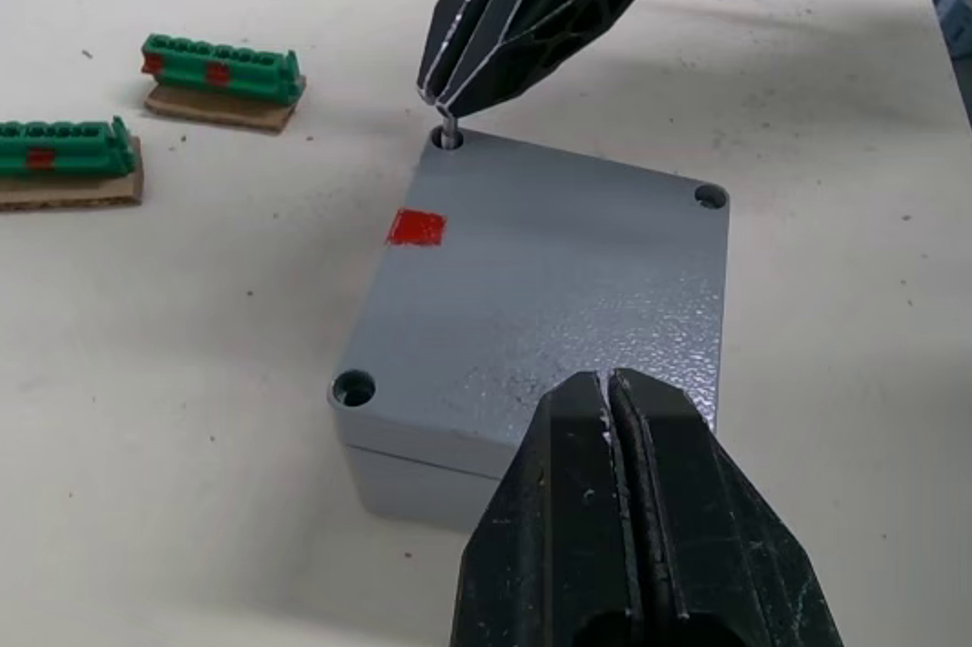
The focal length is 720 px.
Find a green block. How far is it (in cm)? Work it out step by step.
Position in the image: (181, 62)
Endpoints: (145, 59), (300, 79)
Size in the image = √((300 − 145)² + (79 − 59)²) = 156 px
Real size ≈ 4.9 cm
Depth = focal length × real size ÷ size in the image = 720 × 4.9 ÷ 156 = 22.6 cm
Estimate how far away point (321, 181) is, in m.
0.228
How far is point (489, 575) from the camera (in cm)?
6.2
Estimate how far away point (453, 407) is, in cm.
12.9
